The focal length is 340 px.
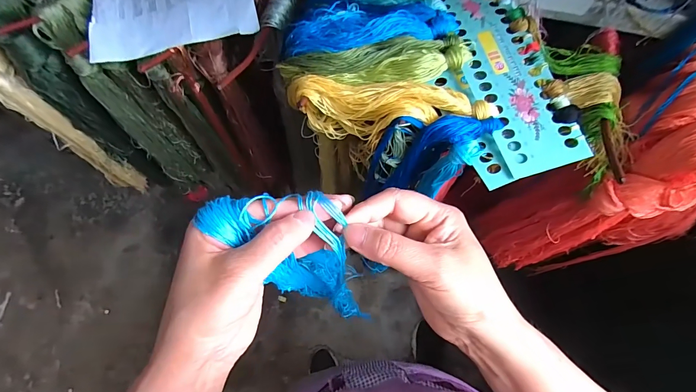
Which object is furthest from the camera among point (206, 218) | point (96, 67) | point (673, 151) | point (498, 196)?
point (498, 196)

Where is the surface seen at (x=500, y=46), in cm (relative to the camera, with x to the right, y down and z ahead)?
(15.4, -15.1, 34.0)

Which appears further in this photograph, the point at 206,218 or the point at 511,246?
the point at 511,246

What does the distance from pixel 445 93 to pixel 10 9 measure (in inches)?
24.07

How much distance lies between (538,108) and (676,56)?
0.214 metres

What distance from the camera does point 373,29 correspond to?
33.5 centimetres

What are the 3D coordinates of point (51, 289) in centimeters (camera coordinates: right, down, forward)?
(-107.0, 33.9, 121.8)

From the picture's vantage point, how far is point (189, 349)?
0.197m

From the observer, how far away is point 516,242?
2.046ft

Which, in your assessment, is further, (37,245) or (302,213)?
(37,245)

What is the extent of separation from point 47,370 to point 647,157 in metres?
1.691

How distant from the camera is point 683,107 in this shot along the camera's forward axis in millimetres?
354

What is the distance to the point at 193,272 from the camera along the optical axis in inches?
8.05

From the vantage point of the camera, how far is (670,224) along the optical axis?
18.64 inches

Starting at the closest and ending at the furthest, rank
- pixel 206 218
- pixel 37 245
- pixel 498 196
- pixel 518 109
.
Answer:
pixel 206 218, pixel 518 109, pixel 498 196, pixel 37 245

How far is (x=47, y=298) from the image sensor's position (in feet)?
3.979

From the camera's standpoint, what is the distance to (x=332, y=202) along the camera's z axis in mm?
231

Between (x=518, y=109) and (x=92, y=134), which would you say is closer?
(x=518, y=109)

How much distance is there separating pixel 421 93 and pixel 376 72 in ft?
0.183

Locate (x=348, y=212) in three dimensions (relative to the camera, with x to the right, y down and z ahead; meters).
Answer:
(0.001, 0.012, 0.235)

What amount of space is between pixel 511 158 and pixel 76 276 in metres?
1.534

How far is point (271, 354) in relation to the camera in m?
1.187

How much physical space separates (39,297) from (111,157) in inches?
33.88
